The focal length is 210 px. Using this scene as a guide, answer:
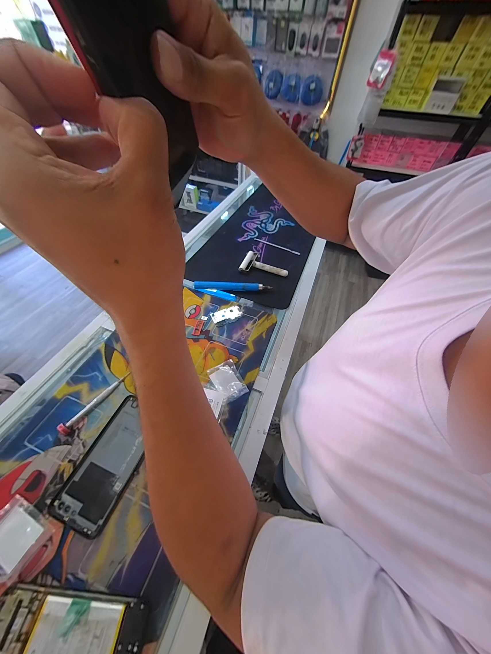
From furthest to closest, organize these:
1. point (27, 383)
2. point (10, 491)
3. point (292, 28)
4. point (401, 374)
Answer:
point (292, 28)
point (27, 383)
point (10, 491)
point (401, 374)

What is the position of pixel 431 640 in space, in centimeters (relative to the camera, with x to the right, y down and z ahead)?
(9.3, 15.7, 10.3)

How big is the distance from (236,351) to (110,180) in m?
0.327

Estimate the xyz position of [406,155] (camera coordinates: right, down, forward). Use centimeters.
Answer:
(131.7, -141.1, 169.5)

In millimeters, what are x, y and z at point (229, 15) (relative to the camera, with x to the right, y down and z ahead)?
(-113, -2257, 1499)

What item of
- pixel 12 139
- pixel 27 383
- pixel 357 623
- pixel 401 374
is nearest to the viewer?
pixel 12 139

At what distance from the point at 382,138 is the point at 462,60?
18.44 inches

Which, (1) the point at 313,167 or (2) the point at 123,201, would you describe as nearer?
(2) the point at 123,201

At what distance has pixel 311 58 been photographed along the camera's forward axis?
1613 mm

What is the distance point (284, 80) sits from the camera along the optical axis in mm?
1701

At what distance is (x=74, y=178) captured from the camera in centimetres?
9.2

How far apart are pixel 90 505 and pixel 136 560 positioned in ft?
0.277

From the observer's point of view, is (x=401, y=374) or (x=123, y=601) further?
(x=123, y=601)

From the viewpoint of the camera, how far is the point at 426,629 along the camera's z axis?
10.8cm

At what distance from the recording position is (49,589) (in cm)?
21.5

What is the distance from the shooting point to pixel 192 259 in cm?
56.7

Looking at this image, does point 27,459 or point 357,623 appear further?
point 27,459

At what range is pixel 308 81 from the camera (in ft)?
5.634

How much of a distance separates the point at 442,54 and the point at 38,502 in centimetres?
263.0

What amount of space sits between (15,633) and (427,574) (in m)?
0.364

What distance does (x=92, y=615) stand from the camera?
0.203 meters

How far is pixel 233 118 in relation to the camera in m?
0.167
